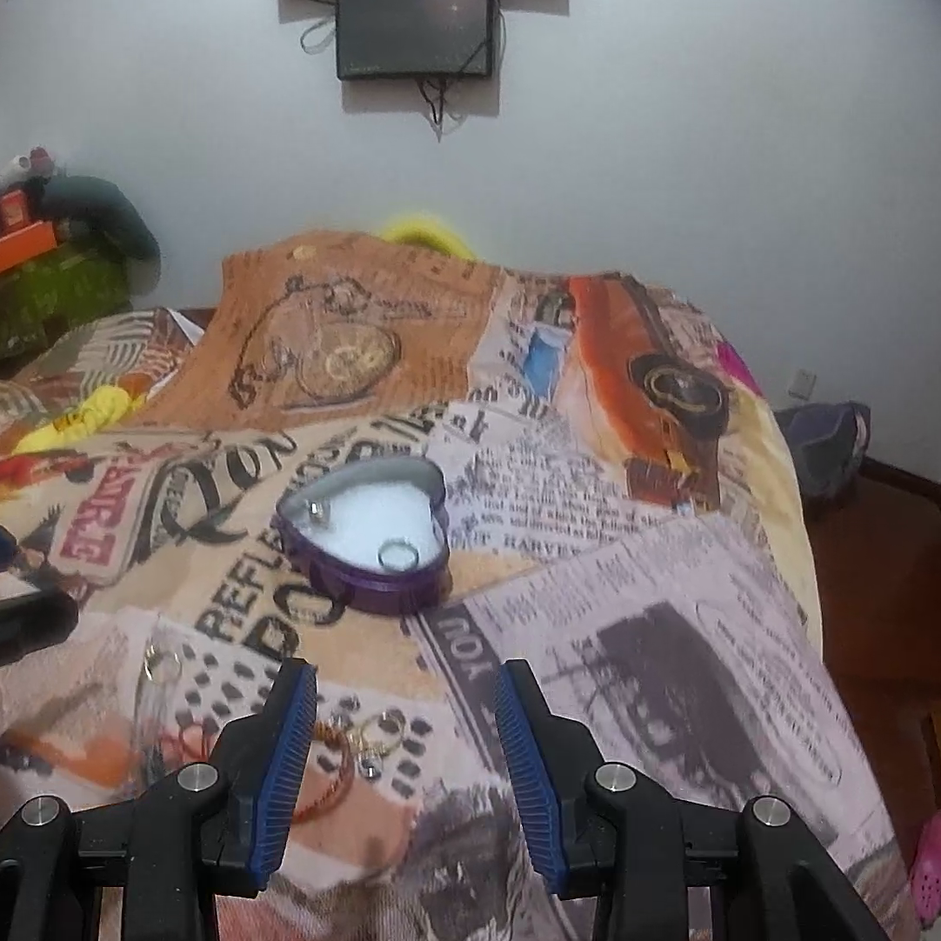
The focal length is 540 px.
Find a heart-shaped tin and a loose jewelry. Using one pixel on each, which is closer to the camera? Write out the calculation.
Heart-shaped tin: at (369, 533), depth ≈ 29.6 cm
Loose jewelry: at (369, 743), depth ≈ 22.1 cm
Depths: 22.1 < 29.6
Closer: loose jewelry
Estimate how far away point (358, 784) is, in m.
0.20
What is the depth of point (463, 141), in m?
1.08
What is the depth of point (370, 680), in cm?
24.8
